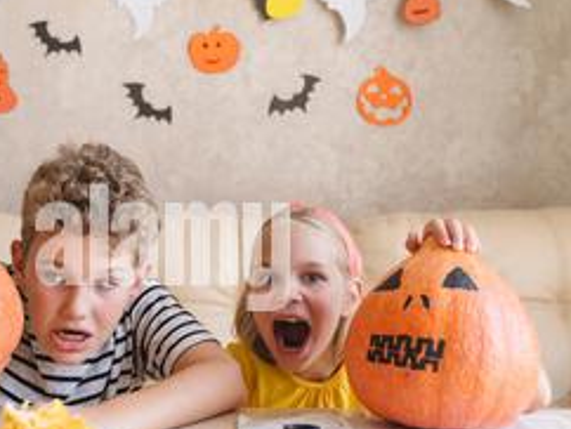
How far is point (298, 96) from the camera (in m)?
2.727
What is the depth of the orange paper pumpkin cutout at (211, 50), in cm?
272.1
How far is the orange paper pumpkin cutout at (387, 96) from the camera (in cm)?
272.1
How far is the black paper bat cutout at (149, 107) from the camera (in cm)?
273.4
